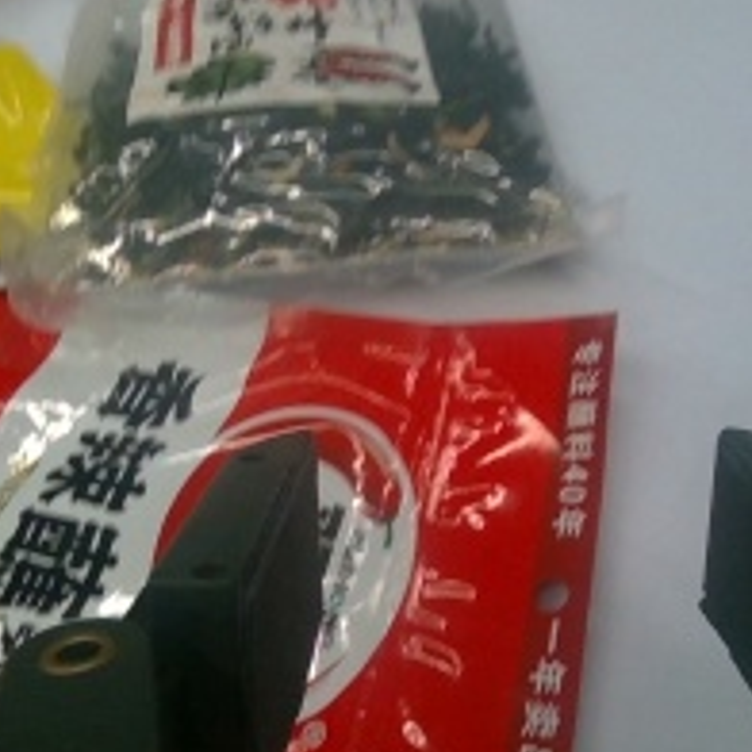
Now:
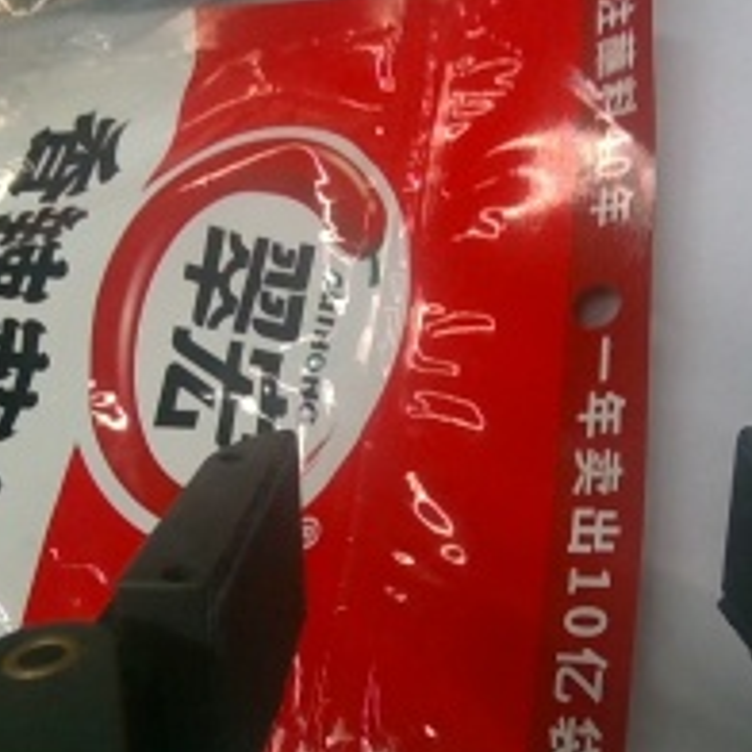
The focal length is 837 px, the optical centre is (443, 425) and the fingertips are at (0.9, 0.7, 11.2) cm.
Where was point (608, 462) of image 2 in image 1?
[549, 713]
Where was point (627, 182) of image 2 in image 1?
[581, 507]
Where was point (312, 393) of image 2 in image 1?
[332, 623]
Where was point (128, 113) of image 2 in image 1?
[204, 368]
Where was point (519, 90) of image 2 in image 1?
[510, 422]
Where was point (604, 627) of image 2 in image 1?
out of view
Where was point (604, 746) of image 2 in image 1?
out of view
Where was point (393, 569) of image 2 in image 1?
out of view
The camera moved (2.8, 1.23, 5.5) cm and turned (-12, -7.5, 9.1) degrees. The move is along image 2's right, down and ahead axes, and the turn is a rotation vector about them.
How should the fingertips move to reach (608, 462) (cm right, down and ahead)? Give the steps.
Match in image 1: (549, 713)
Lens distortion: small
Without the rotation = (549, 713) rotated by (12, 7.5, -9.1) degrees = (685, 505)
Shift in x = 685 − 608 = 77 px
Pixels from centre = 685 − 443 = 242 px
Depth = (focal length × move right − pixels from centre × move ahead) / shift = (837 × 2.8 − 242 × 5.5) / 77 = (2343.6 − 1331) / 77 = 1012.6 / 77 = 13.2 cm
Right of the camera = (x − centre x) × depth / focal length = (608 − 443) × 13.2 / 837 = 2.6 cm
Down from the camera = (y − centre y) × depth / focal length = (462 − 425) × 13.2 / 837 = 0.6 cm
From the fingertips = (right, down, depth) − fingertips = (2.6, 0.6, 13.2) − (0.9, 0.7, 11.2) = (1.7, -0.1, 2.0) cm
If I closed now, would that point be between the fingertips? no
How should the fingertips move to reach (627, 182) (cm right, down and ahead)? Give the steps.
Match in image 1: (581, 507)
Lens distortion: small
Without the rotation = (581, 507) rotated by (12, 7.5, -9.1) degrees = (695, 299)
Shift in y = 299 − 182 = 117 px
Pixels from centre = 299 − 425 = -126 px
Depth = (focal length × move down − pixels from centre × move ahead) / shift = (837 × 1.23 − (-126) × 5.5) / 117 = (1029.51 − (-693)) / 117 = 1722.51 / 117 = 14.7 cm
Right of the camera = (x − centre x) × depth / focal length = (627 − 443) × 14.7 / 837 = 3.2 cm
Down from the camera = (y − centre y) × depth / focal length = (182 − 425) × 14.7 / 837 = -4.3 cm
From the fingertips = (right, down, depth) − fingertips = (3.2, -4.3, 14.7) − (0.9, 0.7, 11.2) = (2.3, -5.0, 3.5) cm
If I closed now, would that point be between the fingertips? no
